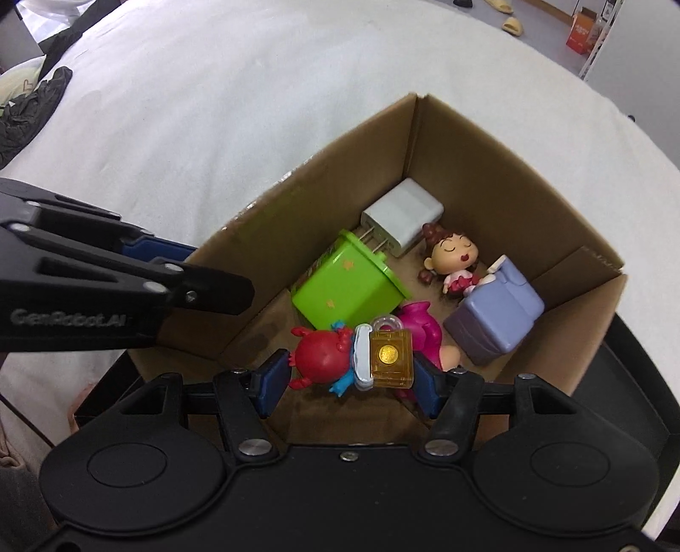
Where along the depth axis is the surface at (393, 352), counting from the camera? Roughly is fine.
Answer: Looks like 13 centimetres.
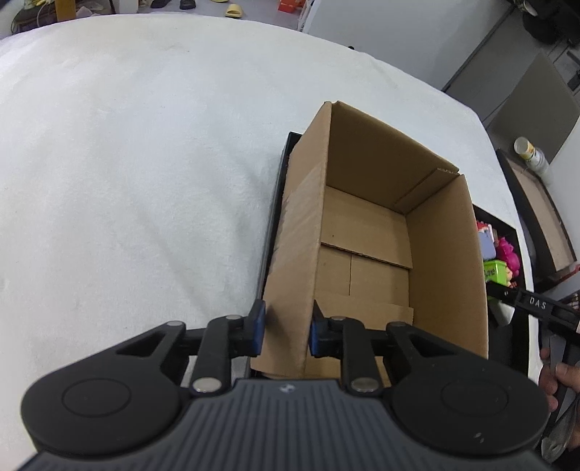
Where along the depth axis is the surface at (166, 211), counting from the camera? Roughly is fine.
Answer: Looks like 24 centimetres.
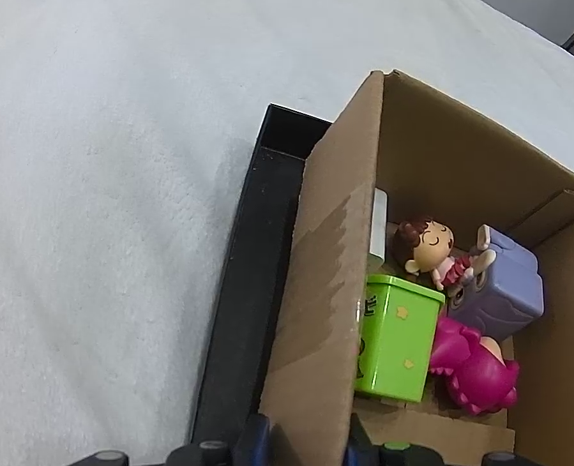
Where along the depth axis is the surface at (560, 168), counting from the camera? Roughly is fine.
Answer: Looks like 23 centimetres.
